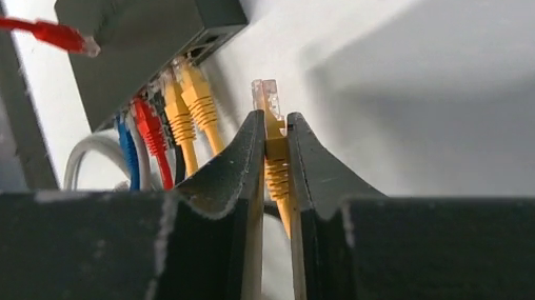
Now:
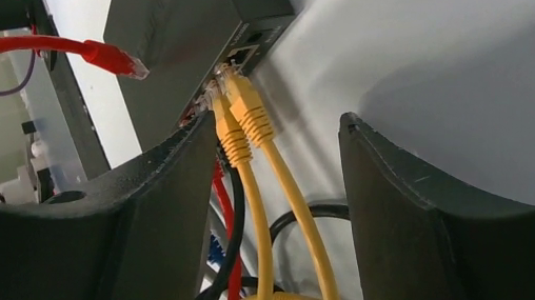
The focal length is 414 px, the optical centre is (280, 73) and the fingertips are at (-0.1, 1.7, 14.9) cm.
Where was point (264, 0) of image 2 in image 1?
[224, 10]
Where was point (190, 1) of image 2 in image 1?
out of view
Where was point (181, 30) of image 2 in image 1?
[142, 18]
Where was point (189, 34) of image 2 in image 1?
[149, 24]
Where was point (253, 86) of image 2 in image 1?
[203, 78]
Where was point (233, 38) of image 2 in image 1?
[194, 39]
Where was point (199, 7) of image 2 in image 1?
[162, 5]
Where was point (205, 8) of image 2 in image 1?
[169, 8]
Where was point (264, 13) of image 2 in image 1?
[223, 21]
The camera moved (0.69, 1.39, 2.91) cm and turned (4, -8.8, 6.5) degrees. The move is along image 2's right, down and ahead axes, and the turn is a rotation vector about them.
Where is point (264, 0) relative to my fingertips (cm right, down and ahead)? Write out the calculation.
Match in image 1: (224, 10)
Lens distortion: small
Without the rotation = (224, 10) rotated by (-4, 8.8, -6.5) degrees = (283, 43)
Shift in y = 43 - 0 = 43 px
Pixels from centre = 43 - 73 = -30 px
Depth = (focal length * move down - pixels from centre * move ahead) / shift = (414 * 1.39 - (-30) * 2.91) / 43 = (575.46 - (-87.3)) / 43 = 662.76 / 43 = 15.4 cm
Right of the camera = (x - centre x) * depth / focal length = (264 - 280) * 15.4 / 414 = -0.6 cm
Down from the camera = (y - centre y) * depth / focal length = (0 - 73) * 15.4 / 414 = -2.7 cm
Offset = (right, down, depth) - fingertips = (-0.6, -2.7, 15.4) - (-0.1, 1.7, 14.9) = (-0.5, -4.4, 0.5) cm
Between the fingers? no
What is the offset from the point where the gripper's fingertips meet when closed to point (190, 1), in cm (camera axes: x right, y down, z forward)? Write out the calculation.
Match in image 1: out of view, so can't triangulate
Depth by eye ~ 17.7 cm
Right of the camera = (x - centre x) * depth / focal length = (190 - 280) * 17.7 / 414 = -3.8 cm
Down from the camera = (y - centre y) * depth / focal length = (1 - 73) * 17.7 / 414 = -3.1 cm
Offset = (right, down, depth) - fingertips = (-3.8, -3.1, 17.7) - (-0.1, 1.7, 14.9) = (-3.7, -4.8, 2.8) cm
Between the fingers? no
